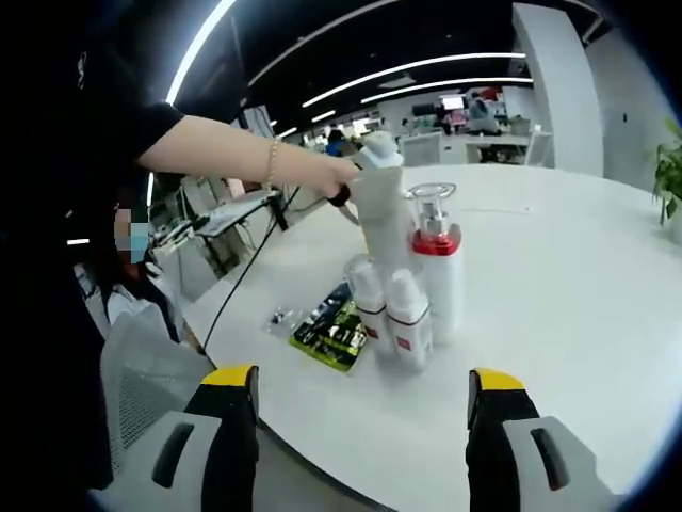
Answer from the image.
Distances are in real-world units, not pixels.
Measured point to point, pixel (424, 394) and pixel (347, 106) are 5534 mm apart.
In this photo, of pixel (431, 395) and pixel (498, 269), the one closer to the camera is pixel (431, 395).
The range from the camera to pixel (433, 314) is 201 mm.
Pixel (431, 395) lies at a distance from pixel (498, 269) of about 220 mm.
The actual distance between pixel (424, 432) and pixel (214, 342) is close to 367 mm.
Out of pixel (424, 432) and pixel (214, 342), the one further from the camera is pixel (214, 342).
